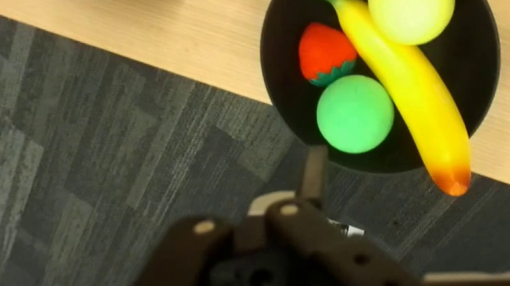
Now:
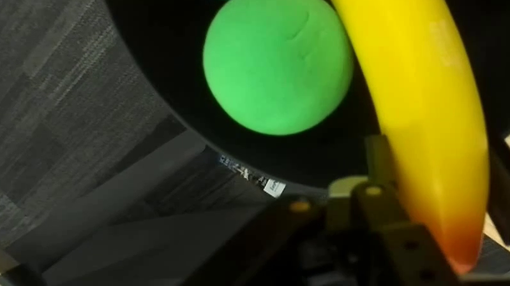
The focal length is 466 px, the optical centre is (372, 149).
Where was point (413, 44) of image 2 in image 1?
[424, 86]
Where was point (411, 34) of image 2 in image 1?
[422, 82]
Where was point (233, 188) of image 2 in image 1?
hidden
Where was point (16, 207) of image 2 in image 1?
out of view
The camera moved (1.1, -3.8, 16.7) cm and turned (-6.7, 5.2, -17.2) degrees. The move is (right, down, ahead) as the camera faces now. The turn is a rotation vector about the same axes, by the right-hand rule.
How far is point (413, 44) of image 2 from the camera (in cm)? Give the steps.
In image 1: (424, 86)
Lens distortion: small
Corrected for the turn = (424, 86) rotated by (6.7, -5.2, 17.2) degrees = (407, 43)
Parallax in x = 407 - 413 = -6 px, too small to triangulate
Depth ≈ 15.2 cm
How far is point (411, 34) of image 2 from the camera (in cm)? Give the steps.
In image 1: (422, 82)
Lens distortion: small
Corrected for the turn = (422, 82) rotated by (6.7, -5.2, 17.2) degrees = (407, 39)
Parallax in y = 39 - 34 = 5 px, too small to triangulate
Depth ≈ 15.1 cm
